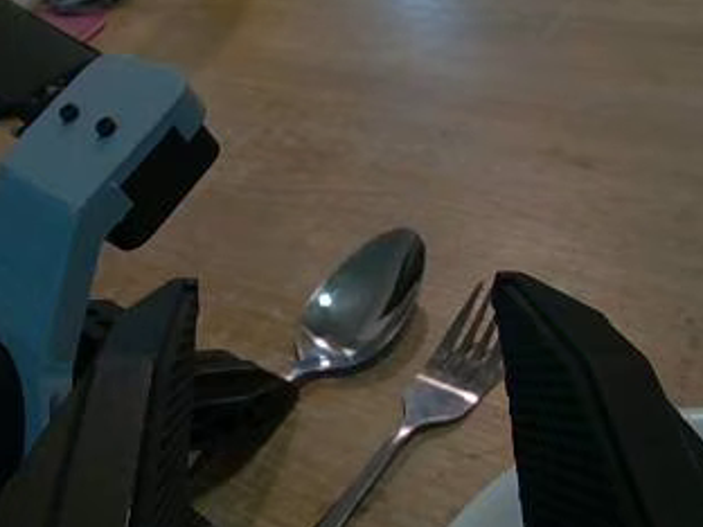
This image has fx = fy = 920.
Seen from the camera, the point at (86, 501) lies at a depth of 2.8 inches.
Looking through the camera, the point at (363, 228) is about 14.4 inches away.
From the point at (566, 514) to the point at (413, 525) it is 7.0 inches.
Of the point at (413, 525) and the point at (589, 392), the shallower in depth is the point at (589, 392).
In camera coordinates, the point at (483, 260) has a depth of 13.3 inches.
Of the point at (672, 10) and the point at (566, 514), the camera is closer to the point at (566, 514).
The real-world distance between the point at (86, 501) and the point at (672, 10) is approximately 17.7 inches.
